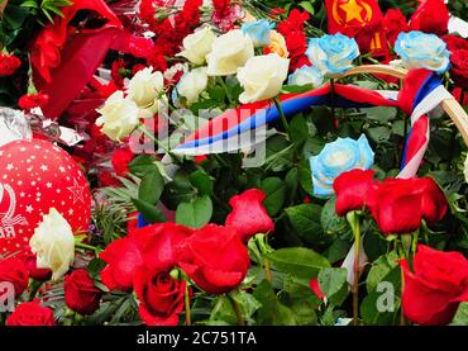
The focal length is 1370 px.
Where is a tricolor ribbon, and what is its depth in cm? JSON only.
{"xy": [338, 95], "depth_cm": 156.5}
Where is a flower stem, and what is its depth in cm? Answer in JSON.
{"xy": [356, 269], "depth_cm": 128.3}
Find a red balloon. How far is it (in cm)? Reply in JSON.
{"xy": [27, 193], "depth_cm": 181.6}
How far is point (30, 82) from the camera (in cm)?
202.3
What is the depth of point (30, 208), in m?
1.814
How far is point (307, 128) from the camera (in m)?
1.542
